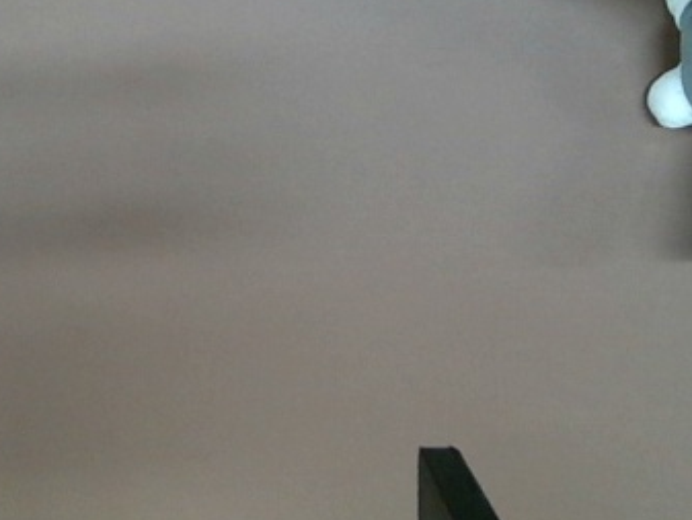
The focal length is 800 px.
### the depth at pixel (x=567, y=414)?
About 66.6 cm

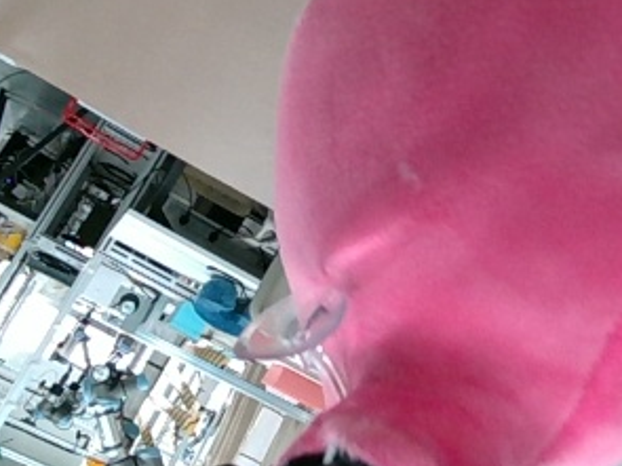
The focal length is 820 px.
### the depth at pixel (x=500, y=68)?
About 17.3 cm

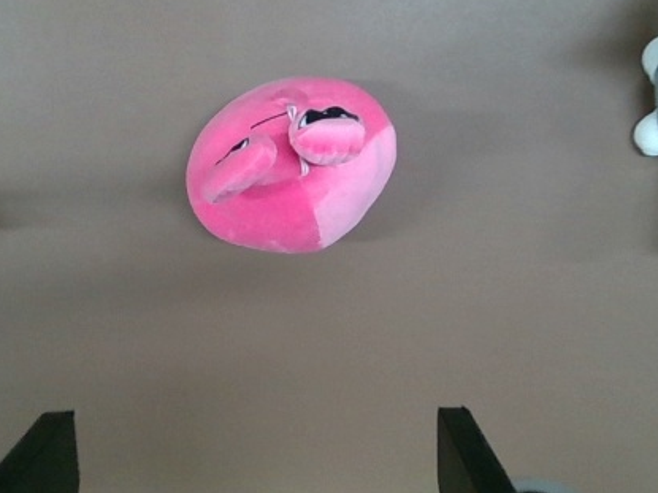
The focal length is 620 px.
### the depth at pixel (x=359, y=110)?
About 51.5 cm

